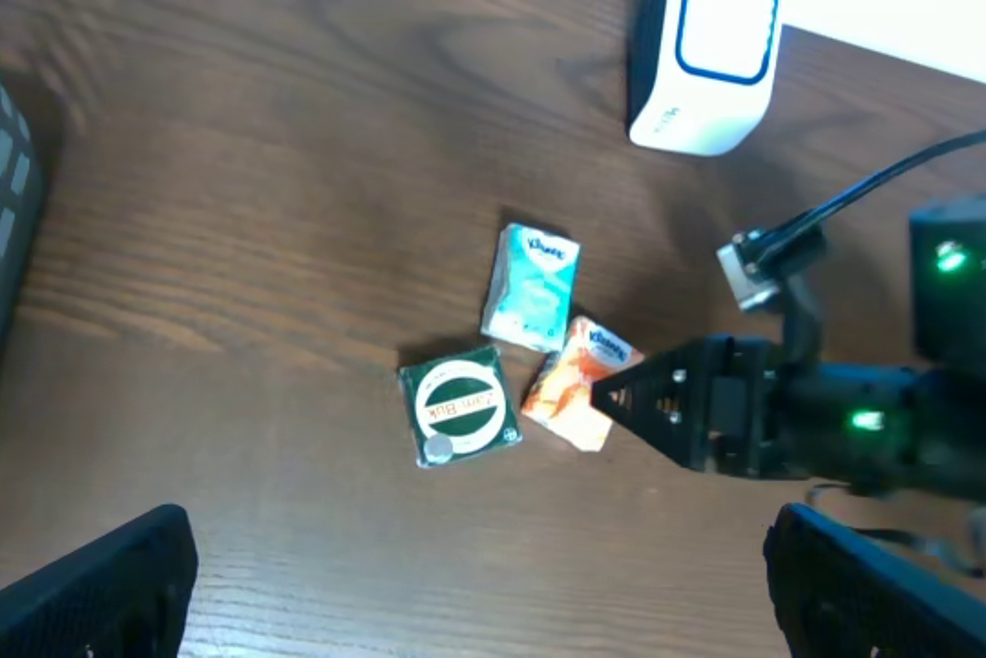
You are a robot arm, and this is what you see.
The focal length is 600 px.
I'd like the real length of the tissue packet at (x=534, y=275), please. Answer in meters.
0.076
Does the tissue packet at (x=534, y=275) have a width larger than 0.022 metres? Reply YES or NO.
YES
